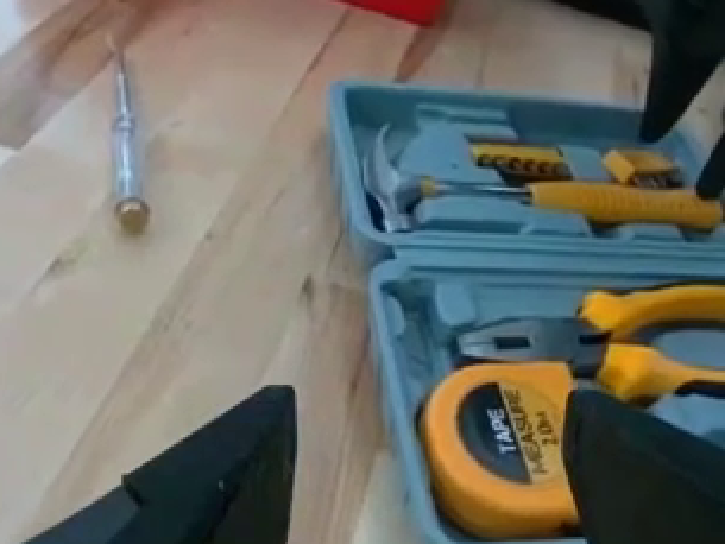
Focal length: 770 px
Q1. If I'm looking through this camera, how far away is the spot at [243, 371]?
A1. Approximately 11.0 inches.

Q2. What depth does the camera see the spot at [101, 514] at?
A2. Approximately 2.6 inches.

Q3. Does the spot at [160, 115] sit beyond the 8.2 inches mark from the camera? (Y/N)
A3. Y.

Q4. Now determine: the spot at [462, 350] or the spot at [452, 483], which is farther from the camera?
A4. The spot at [462, 350].

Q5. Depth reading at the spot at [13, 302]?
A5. Approximately 11.1 inches.

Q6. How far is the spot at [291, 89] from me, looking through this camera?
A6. Approximately 16.5 inches.

